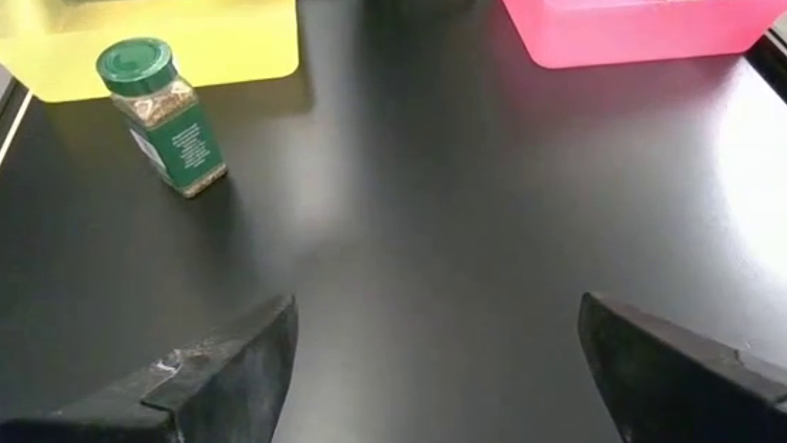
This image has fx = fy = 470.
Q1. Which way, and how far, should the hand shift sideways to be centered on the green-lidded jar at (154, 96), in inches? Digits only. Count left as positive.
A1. 6.7

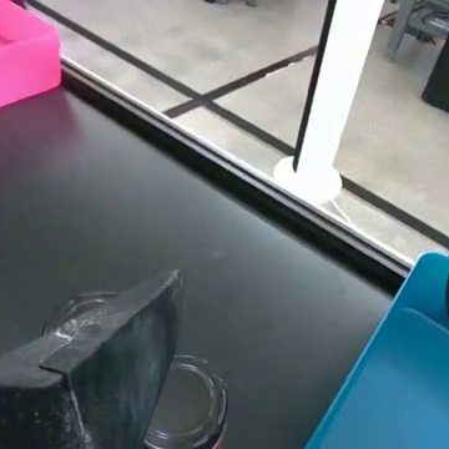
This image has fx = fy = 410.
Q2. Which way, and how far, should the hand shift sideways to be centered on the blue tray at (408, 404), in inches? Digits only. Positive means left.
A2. -3.2

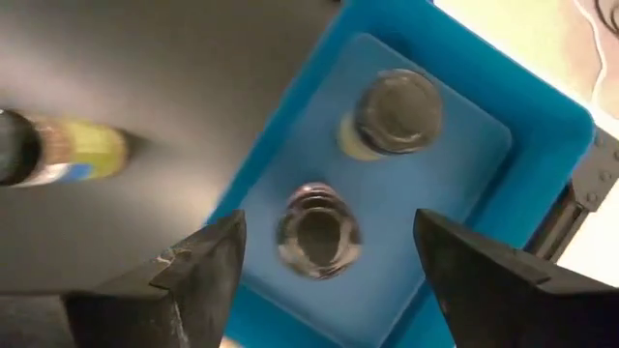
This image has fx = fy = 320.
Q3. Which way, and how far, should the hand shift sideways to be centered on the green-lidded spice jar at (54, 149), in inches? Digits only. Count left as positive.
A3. 6.3

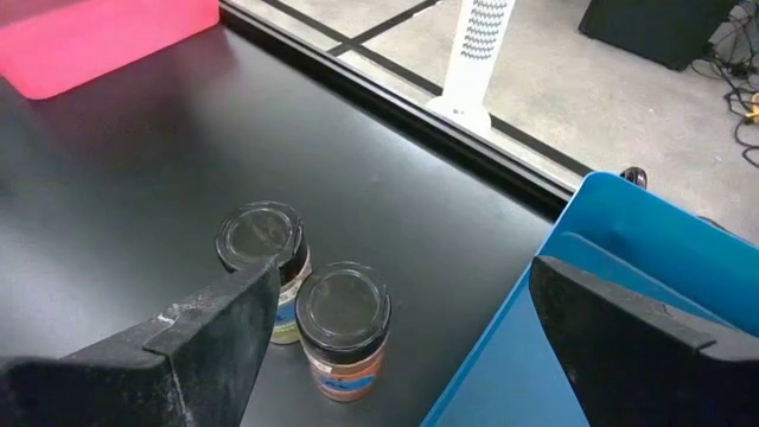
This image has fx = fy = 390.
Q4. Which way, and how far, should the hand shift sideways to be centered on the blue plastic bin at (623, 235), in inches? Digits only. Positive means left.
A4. -7.3

